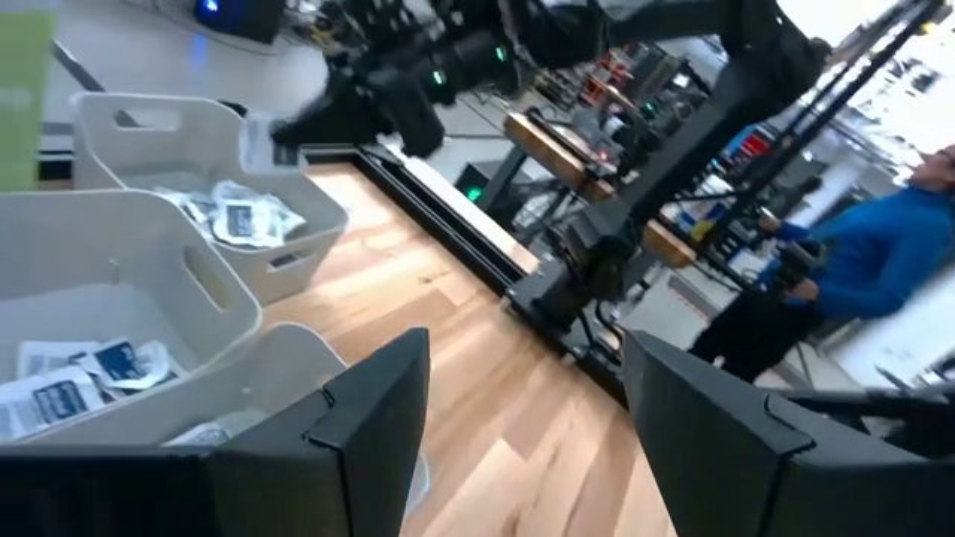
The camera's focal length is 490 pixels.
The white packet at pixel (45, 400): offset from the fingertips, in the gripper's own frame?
left 0.247 metres, down 0.099 metres, forward 0.123 metres
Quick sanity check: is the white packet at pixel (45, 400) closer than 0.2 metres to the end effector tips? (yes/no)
no
